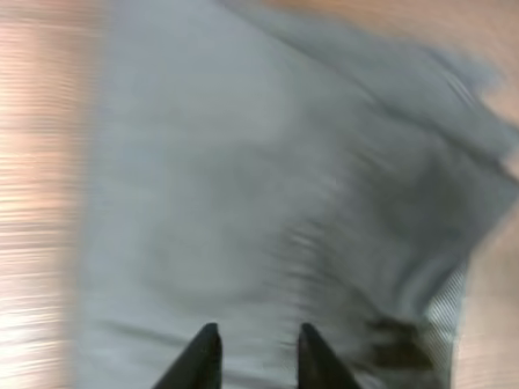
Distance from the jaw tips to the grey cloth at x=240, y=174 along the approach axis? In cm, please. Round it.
about 15 centimetres
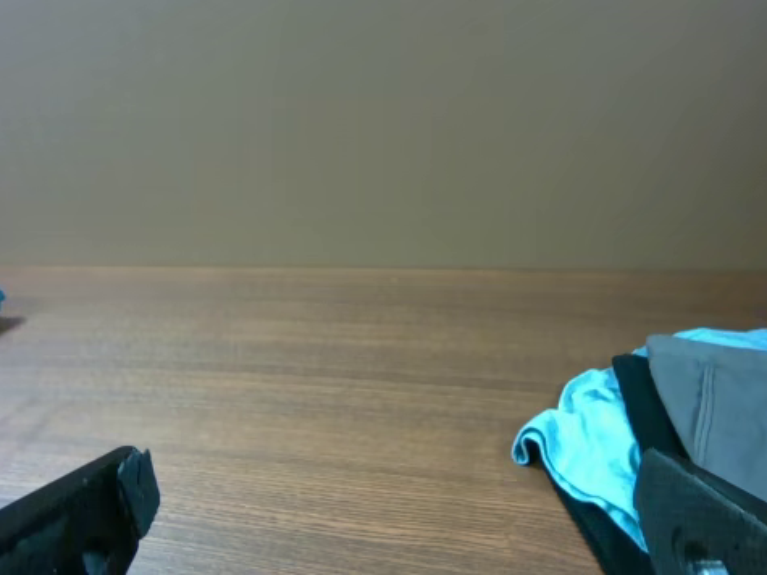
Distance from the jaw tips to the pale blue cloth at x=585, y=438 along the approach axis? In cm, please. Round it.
about 19 centimetres
